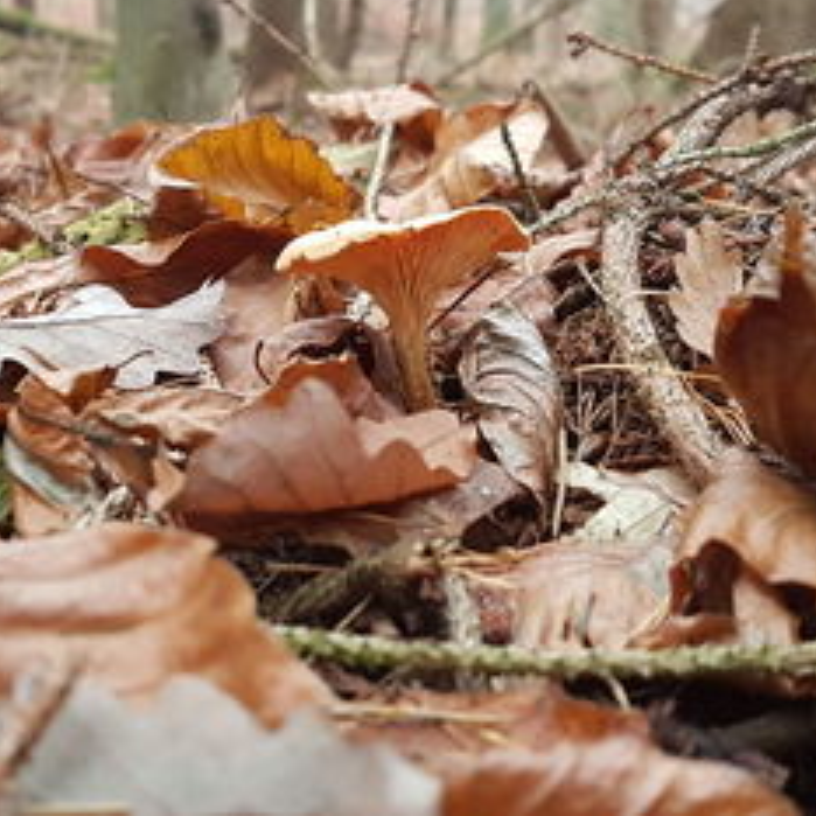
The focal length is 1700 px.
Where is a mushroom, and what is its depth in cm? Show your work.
Pixel: (408, 274)
Edges: (281, 271), (527, 246)
Size in pixels = sqrt((527 - 281)^2 + (271 - 246)^2) = 247 px
Physical size ≈ 4.8 cm
Distance from the camera = focal length * physical size / size in pixels = 1700 * 4.8 / 247 = 33.0 cm
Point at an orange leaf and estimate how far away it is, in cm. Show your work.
Pixel: (264, 176)
Edges: (169, 152), (355, 204)
Size in pixels = sqrt((355 - 169)^2 + (204 - 152)^2) = 193 px
Physical size ≈ 4.8 cm
Distance from the camera = focal length * physical size / size in pixels = 1700 * 4.8 / 193 = 42.3 cm
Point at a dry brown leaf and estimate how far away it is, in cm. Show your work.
Pixel: (323, 450)
Edges: (187, 467), (467, 432)
Size in pixels = sqrt((467 - 187)^2 + (467 - 432)^2) = 282 px
Physical size ≈ 5.0 cm
Distance from the camera = focal length * physical size / size in pixels = 1700 * 5.0 / 282 = 30.1 cm
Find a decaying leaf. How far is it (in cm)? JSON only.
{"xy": [82, 341], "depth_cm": 37.7}
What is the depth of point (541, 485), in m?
0.34
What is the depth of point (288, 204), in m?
0.43
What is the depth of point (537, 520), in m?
0.34
